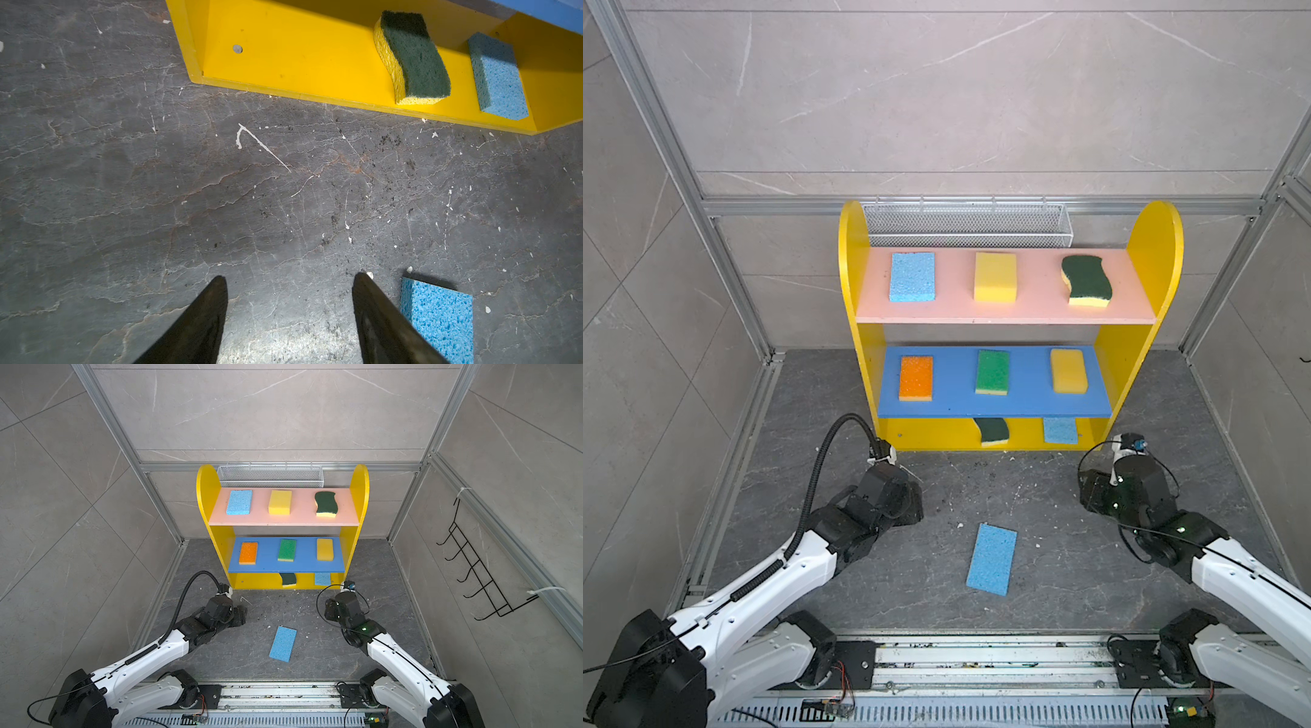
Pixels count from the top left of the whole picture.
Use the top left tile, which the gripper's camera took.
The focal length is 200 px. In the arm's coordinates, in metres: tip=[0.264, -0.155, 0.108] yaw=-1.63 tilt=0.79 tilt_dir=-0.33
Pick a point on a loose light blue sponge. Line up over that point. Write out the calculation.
Loose light blue sponge: pixel (442, 319)
Spot straight below the gripper: (262, 265)
Gap right in the image ≈ 0.176 m
Gap up in the image ≈ -0.052 m
Image right, in the arm's axes = (cos(yaw), sin(yaw)) = (cos(-1.63), sin(-1.63)) = (-0.059, -0.998)
Image up, in the arm's axes = (-sin(yaw), cos(yaw)) = (0.998, -0.059)
Move = gap right × image right + gap up × image up = 0.176 × (-0.059, -0.998) + (-0.052) × (0.998, -0.059) = (-0.062, -0.173) m
New position = tip + move = (0.264, -0.155) + (-0.062, -0.173) = (0.202, -0.328) m
Length of the move = √((-0.062)² + (-0.173)²) = 0.184 m
Lined up already (within 0.02 m)? 0.184 ≥ 0.02, so no
